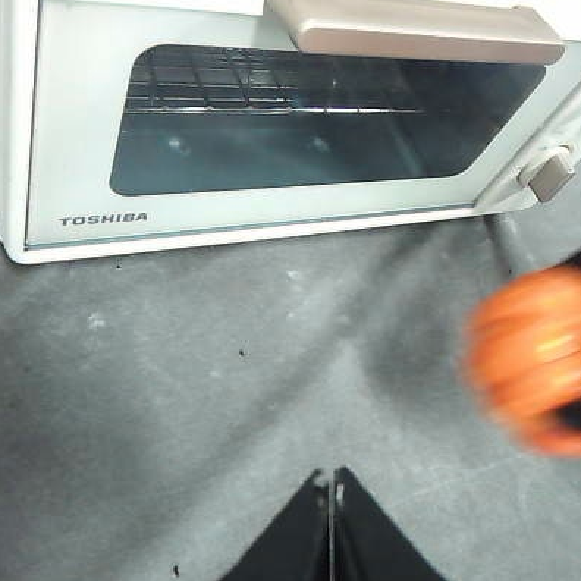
[request] how far is the hand from the pumpkin near (542, 354) at the finger tips
Give it in cm.
[reply] About 17.5cm.
